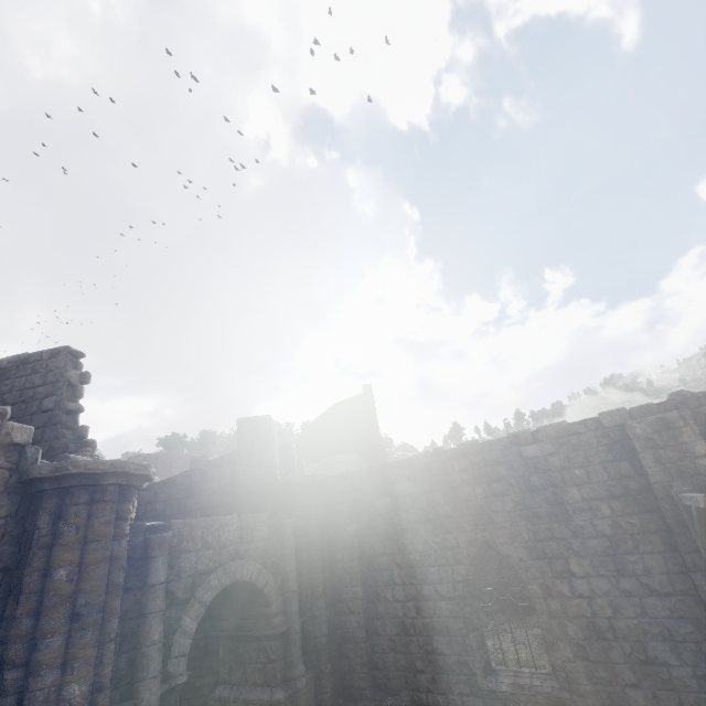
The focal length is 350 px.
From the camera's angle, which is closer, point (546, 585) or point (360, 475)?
point (546, 585)

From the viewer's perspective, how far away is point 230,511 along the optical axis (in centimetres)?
1283

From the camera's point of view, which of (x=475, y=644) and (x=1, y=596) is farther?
(x=475, y=644)

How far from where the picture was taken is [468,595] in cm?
983

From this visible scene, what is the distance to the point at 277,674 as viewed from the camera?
941cm

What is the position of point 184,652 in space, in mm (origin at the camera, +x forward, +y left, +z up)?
(7500, 3574, -6363)

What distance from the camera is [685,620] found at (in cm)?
765

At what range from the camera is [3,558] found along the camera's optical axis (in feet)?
20.0

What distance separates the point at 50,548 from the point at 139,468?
179 centimetres

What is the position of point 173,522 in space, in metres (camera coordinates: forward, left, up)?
(8.30, 4.22, -3.98)

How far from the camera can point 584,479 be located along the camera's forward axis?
30.5ft

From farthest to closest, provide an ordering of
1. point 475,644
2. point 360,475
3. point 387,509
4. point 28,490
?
point 360,475, point 387,509, point 475,644, point 28,490

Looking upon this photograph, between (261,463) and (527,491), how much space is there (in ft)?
29.4

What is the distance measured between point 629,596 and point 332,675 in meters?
8.39

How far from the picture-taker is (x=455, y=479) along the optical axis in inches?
432

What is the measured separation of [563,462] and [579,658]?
173 inches

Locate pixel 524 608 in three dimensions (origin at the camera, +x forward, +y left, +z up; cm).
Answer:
(1670, -812, -1208)

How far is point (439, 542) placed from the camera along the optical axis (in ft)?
34.9

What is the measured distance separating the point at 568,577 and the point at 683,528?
9.08 feet

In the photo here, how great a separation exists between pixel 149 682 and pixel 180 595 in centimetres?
146

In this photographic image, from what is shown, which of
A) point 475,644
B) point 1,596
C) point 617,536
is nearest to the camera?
point 1,596

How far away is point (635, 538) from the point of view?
8.44 meters

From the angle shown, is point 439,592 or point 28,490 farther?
point 439,592
